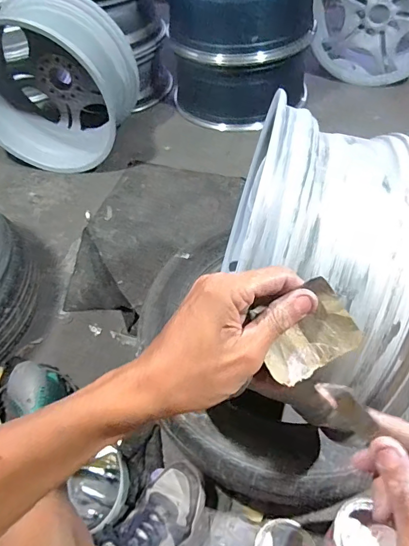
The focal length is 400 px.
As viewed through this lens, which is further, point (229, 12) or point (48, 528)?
point (229, 12)

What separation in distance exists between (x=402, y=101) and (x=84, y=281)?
128.8 centimetres

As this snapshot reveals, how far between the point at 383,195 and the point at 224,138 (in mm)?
983

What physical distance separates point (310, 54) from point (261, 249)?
4.540 ft

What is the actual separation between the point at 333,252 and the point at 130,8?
3.811ft

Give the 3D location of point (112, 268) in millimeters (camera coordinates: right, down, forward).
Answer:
(-238, -11, 1032)

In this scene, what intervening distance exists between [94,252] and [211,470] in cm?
64.2

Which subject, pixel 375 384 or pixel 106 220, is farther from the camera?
pixel 106 220

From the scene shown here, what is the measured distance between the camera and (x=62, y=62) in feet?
3.889

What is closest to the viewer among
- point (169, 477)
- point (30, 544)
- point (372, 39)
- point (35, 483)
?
point (35, 483)

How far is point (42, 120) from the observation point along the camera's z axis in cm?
144.9

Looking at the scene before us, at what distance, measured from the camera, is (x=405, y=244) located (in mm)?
414

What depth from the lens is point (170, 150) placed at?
1.336 metres

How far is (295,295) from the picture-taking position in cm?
27.2

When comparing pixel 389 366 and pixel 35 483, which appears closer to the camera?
pixel 35 483

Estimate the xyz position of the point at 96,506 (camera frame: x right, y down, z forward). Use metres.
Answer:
(-0.184, 0.394, 0.686)

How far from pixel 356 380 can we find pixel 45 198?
1.089 m

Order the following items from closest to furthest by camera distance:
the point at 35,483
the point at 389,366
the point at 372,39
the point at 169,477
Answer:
the point at 35,483
the point at 389,366
the point at 169,477
the point at 372,39

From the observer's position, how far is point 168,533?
62.3cm

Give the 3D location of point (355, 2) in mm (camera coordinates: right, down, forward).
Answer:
(499, -893, 1316)

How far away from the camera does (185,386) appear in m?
0.241

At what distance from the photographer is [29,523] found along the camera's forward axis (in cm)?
28.5

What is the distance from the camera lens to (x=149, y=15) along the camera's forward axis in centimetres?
138.7
